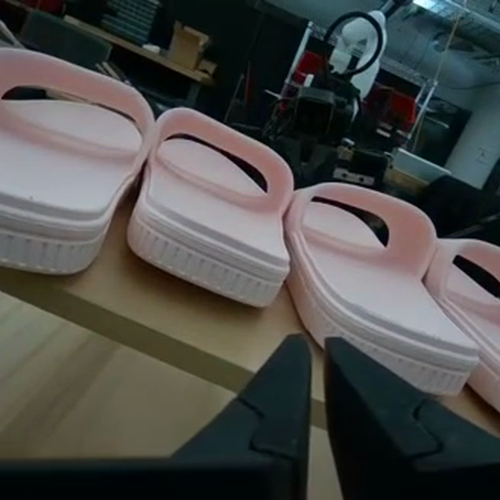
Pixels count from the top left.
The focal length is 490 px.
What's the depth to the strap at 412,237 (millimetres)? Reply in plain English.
The strap at 412,237 lies at roughly 331 mm from the camera.
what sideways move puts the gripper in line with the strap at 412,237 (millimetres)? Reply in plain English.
For the fingers to line up with the strap at 412,237, the hand should shift 84 mm right.
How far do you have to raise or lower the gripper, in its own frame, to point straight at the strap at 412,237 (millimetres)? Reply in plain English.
The TCP, moving up or down in the tool frame to center on the strap at 412,237, needs to go 32 mm down.
